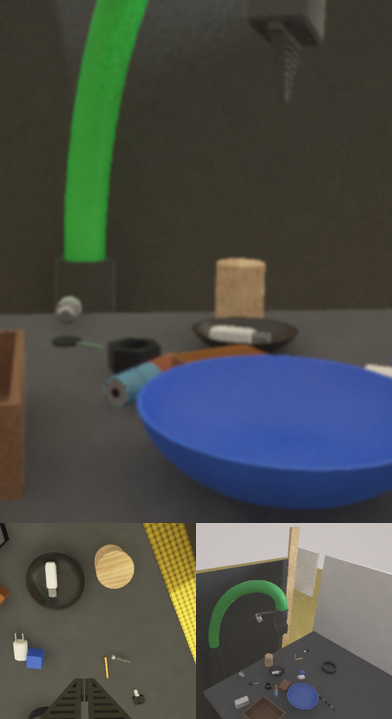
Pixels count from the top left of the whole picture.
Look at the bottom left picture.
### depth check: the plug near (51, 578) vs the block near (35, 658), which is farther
the block

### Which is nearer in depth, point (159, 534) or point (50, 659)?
That's point (50, 659).

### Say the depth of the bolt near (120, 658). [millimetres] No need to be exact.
I'd estimate 415 mm.

